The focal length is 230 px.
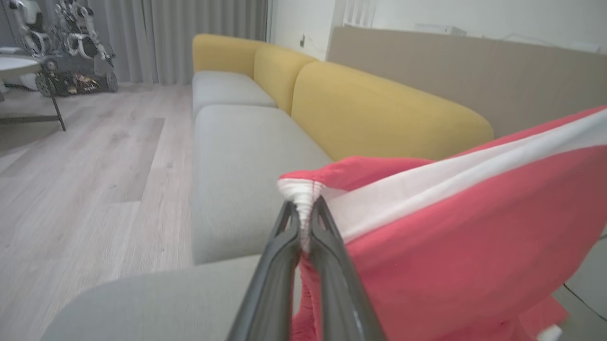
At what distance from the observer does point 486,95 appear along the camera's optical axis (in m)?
0.759

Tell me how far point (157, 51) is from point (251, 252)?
3337 mm

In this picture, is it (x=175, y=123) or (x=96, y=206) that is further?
(x=175, y=123)

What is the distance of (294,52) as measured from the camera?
1754 mm

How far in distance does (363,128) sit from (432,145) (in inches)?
11.38

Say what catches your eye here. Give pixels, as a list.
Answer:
- garment (450, 227)

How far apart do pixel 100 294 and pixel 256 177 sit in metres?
0.471

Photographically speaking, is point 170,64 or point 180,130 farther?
point 170,64

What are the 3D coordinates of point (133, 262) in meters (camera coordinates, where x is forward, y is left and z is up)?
(0.823, 0.618, -0.296)

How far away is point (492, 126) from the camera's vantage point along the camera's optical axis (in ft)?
2.459

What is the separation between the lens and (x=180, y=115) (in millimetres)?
2143

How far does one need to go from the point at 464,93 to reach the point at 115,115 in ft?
8.042

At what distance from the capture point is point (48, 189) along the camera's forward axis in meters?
1.061

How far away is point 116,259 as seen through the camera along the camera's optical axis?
819mm

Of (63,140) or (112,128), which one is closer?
(63,140)

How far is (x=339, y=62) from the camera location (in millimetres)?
1586

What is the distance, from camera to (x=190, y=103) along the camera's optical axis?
8.156 feet

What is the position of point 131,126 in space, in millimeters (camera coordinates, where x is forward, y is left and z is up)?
(1779, 1347, 430)
